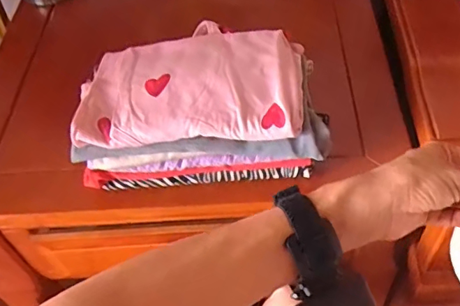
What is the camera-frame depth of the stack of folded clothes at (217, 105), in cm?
63.9
